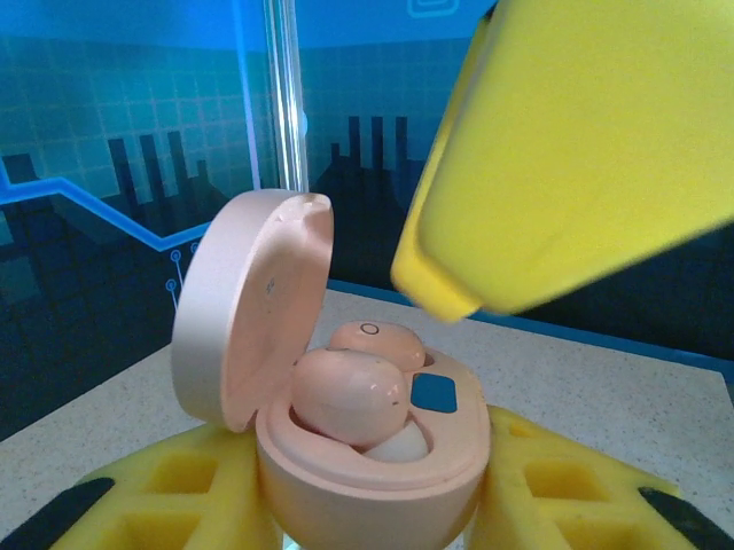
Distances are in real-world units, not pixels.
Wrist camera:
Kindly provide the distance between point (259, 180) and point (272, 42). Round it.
Around 22 cm.
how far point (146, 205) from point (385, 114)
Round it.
Around 38 cm.
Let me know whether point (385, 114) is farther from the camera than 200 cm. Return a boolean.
False
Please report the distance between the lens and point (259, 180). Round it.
Around 77 cm.
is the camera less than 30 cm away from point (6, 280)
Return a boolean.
False
